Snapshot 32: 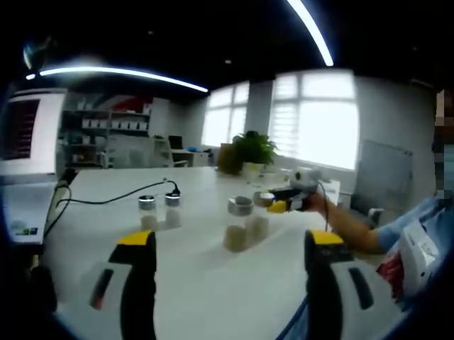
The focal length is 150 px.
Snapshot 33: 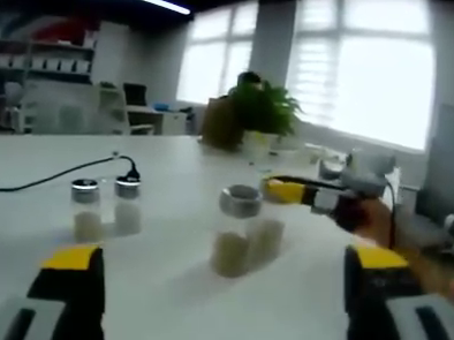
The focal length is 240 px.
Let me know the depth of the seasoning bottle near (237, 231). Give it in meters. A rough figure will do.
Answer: 0.3 m
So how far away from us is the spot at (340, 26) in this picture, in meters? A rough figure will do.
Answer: 2.1 m
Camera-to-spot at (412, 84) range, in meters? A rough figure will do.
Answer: 1.7 m
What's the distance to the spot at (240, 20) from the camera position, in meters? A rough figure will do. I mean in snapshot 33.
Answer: 3.2 m
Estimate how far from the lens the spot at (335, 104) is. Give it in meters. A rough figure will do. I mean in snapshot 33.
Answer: 2.3 m
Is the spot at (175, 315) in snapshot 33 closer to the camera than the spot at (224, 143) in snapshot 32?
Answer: Yep
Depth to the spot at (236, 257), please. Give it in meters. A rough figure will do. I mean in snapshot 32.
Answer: 0.3 m
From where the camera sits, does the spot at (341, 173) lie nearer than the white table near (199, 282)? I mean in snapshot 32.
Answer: Nope
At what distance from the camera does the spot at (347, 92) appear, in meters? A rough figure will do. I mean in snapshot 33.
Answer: 2.2 m
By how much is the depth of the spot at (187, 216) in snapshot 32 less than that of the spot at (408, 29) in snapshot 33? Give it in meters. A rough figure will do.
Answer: 1.2 m
